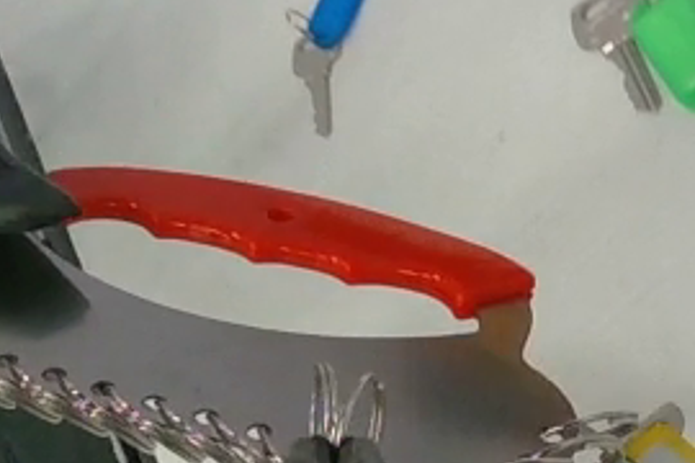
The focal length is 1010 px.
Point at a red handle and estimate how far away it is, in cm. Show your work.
Pixel: (346, 243)
Opposite edges: (59, 170), (531, 294)
Size in pixels = √((531 − 59)² + (294 − 170)²) = 488 px
Physical size ≈ 11.0 cm
Depth = focal length × physical size / size in pixels = 1010 × 11.0 / 488 = 22.8 cm
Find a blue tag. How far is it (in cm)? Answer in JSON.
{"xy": [335, 11], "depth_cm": 40.7}
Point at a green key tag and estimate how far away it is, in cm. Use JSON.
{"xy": [691, 50], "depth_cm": 30.5}
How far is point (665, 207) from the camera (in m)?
0.302
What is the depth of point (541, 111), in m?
0.339
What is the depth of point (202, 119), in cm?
45.2
